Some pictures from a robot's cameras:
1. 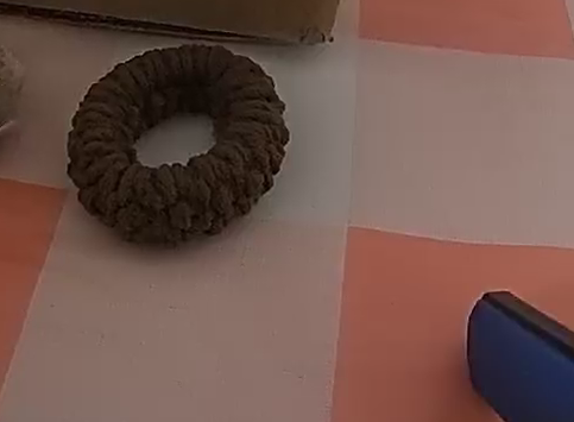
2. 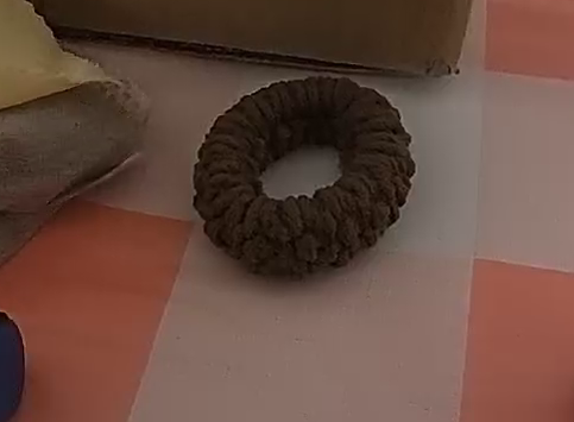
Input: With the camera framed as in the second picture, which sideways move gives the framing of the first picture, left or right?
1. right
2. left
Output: 1
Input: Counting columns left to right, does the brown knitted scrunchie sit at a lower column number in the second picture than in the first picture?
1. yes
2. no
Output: 2
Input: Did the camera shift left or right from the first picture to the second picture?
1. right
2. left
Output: 2
